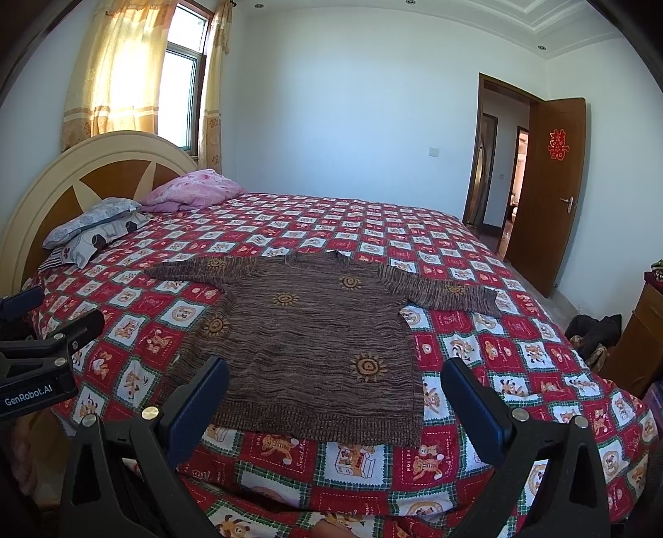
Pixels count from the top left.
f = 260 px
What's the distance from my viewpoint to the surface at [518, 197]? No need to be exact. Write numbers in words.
Three hundred thirty-two centimetres

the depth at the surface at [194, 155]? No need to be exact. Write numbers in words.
One hundred fifty-eight centimetres

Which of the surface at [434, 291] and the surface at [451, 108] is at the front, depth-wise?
The surface at [434, 291]

